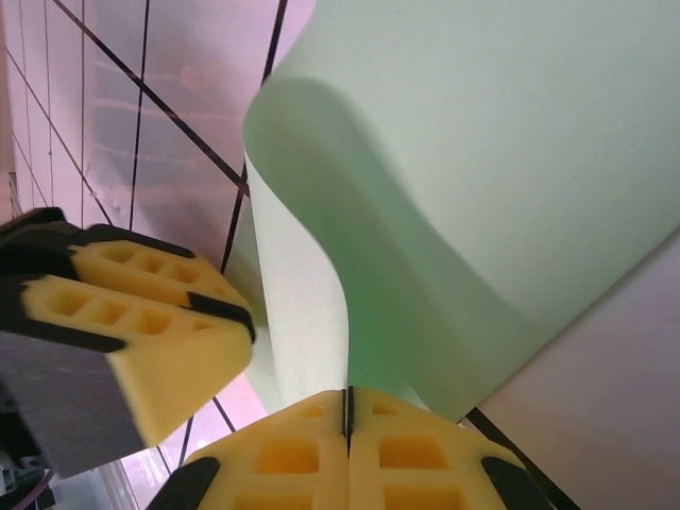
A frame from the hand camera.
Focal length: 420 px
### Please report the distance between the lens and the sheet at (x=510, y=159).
About 7.8 cm

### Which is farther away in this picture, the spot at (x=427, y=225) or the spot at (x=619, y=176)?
The spot at (x=427, y=225)

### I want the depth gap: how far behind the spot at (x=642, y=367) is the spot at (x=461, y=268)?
About 2.2 cm

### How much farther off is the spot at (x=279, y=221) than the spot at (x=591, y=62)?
About 4.3 cm

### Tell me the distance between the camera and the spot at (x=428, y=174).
About 9.1 cm

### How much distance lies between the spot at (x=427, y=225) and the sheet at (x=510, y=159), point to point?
About 2.3 cm

